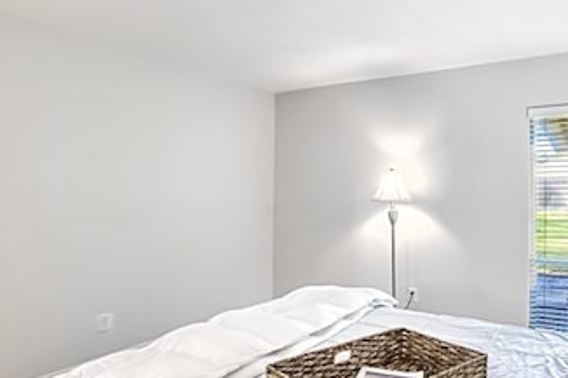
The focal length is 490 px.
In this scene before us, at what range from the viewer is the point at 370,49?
11.5 ft

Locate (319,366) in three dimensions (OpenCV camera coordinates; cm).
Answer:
(13, 62, 169)

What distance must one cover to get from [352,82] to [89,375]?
3.47 metres

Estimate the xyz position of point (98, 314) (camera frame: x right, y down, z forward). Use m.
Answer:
(-1.29, 0.88, 3.42)

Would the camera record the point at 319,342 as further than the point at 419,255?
No

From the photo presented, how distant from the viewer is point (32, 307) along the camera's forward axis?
10.0 feet

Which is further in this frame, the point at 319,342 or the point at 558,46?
the point at 558,46

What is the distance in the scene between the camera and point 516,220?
365 cm

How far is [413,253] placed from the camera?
4124 mm

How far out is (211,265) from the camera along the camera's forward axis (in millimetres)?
4307

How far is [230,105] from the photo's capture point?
4503 mm

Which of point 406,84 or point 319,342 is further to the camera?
point 406,84

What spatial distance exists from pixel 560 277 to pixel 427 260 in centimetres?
97

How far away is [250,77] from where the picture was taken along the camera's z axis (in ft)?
14.2

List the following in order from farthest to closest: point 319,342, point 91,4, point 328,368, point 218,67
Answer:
point 218,67
point 91,4
point 319,342
point 328,368

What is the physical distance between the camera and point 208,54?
3.70m

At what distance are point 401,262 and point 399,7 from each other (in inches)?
87.3

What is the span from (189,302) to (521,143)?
9.56ft

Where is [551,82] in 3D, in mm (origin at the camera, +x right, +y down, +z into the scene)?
(1957, -776, 3547)

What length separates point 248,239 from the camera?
4.70 meters

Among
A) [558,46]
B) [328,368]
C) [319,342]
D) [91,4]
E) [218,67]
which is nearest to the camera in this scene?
[328,368]

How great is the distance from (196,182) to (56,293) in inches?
56.3

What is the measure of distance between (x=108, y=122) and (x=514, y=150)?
2996mm
